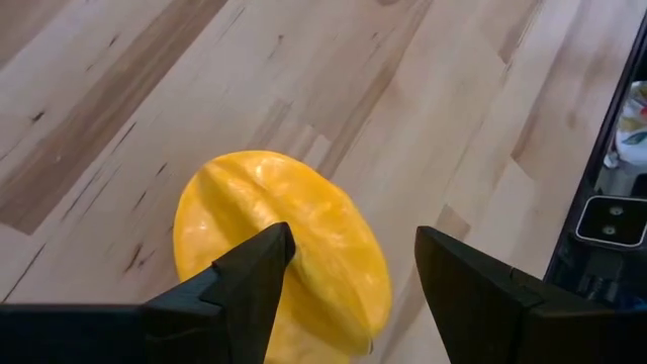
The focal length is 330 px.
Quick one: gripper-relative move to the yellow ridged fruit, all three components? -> It needs 39 mm left, 8 mm up and 29 mm forward.
